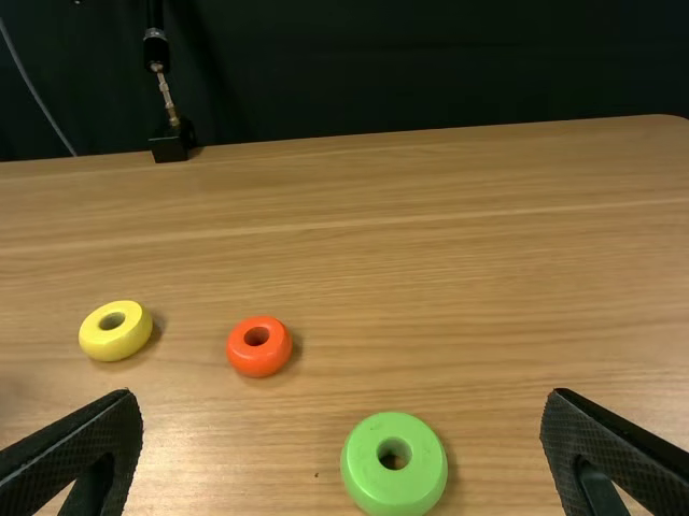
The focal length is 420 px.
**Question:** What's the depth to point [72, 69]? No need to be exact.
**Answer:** 66 centimetres.

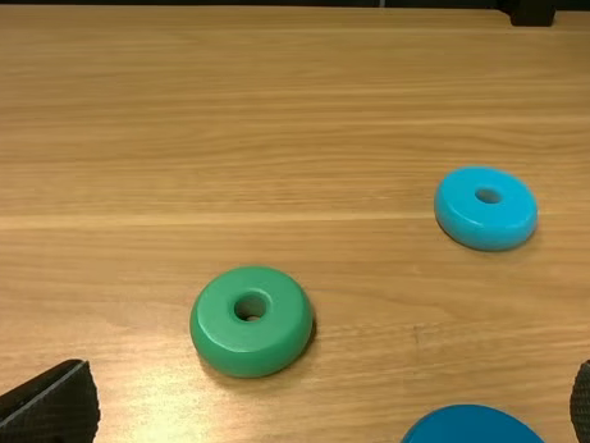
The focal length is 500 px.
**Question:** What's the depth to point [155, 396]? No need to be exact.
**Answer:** 23 centimetres.

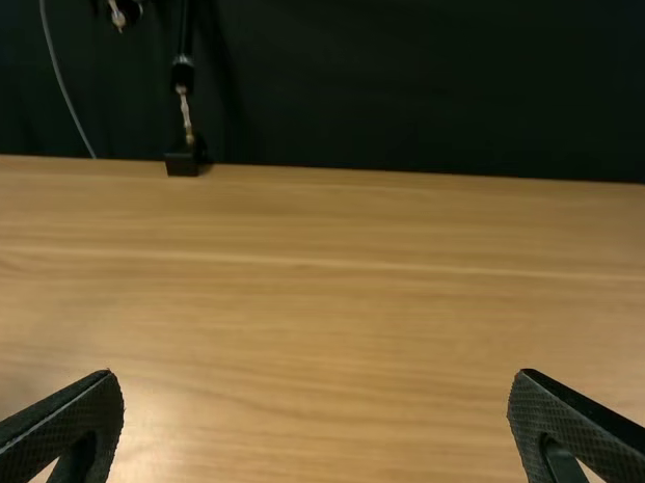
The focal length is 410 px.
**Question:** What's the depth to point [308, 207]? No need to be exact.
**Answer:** 53 centimetres.

